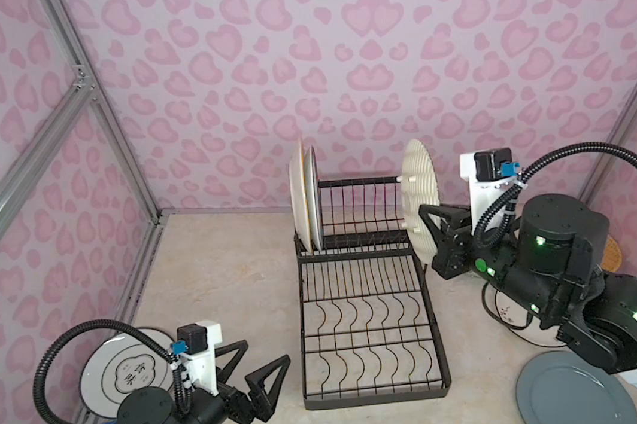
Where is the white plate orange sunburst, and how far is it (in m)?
(317, 221), 0.924 m
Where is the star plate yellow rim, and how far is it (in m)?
(297, 173), 0.725 m
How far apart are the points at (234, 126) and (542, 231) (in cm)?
85.2
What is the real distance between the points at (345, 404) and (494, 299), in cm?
42.3
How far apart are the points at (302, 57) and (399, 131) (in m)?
0.288
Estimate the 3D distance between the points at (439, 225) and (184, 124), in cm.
74.6
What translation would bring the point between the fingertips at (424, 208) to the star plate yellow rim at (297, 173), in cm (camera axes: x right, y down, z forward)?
-18.0, -6.9, 14.2
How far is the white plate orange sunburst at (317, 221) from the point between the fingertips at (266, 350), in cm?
33.7
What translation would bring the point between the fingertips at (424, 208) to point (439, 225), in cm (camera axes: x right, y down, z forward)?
1.7, 2.3, -1.3
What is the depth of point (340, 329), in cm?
97.2
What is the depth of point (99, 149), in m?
1.023
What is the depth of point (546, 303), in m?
0.435
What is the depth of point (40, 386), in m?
0.439
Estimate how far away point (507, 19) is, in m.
0.890
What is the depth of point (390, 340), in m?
0.956
